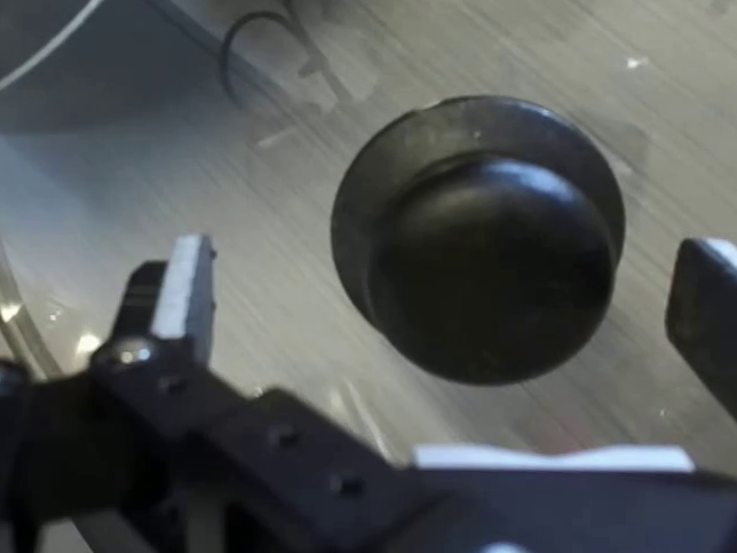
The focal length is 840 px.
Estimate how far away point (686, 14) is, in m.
0.243
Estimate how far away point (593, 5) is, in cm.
25.5
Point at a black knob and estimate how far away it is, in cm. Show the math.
Pixel: (480, 206)
Edge pixels: (334, 205), (615, 270)
Span in pixels = sqrt((615 - 334)^2 + (270 - 205)^2) = 288 px
Real span: about 5.5 cm
Distance from the camera = focal length * real span / span in pixels = 840 * 5.5 / 288 = 16.0 cm
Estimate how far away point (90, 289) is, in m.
0.345
